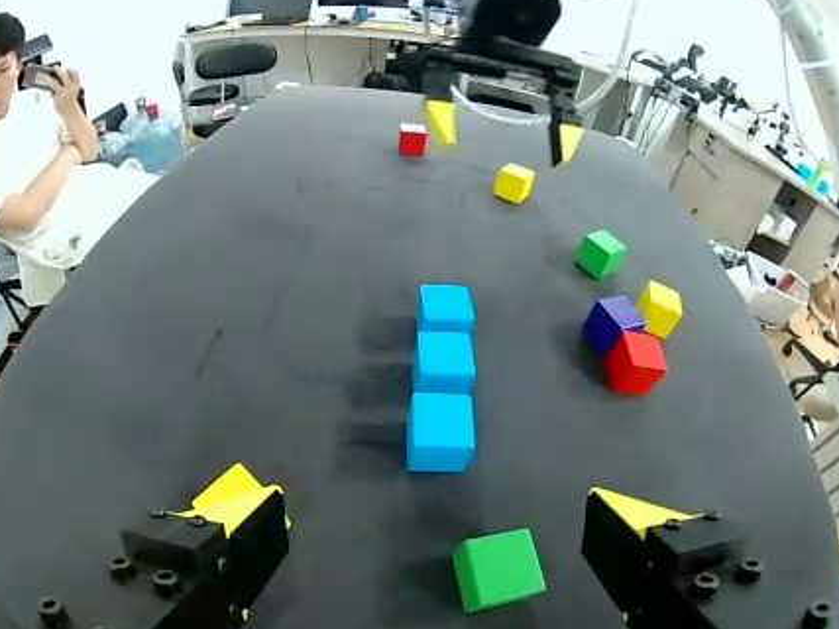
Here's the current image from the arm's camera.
**From the viewpoint of someone facing the lens, which side is the green cube at (x=496, y=569) on when compared to the yellow cube at (x=661, y=303), left or right?**
Right

**Relative to the yellow cube at (x=661, y=303), is steering to the right a move away from or toward it?**
Toward

**If the photo were rotated 90 degrees clockwise, would the purple cube at (x=614, y=315) appear below or above the blue cube at (x=439, y=431)?**
Below

**In a copy of this image mirrored top-to-bottom, is the purple cube at (x=614, y=315) to the right or left of the blue cube at (x=439, y=431)?**
Right

**Cutting a taut straight cable from the camera to each object, which object, the purple cube at (x=614, y=315) or the green cube at (x=496, y=569), gets the shorter cable?**
The green cube

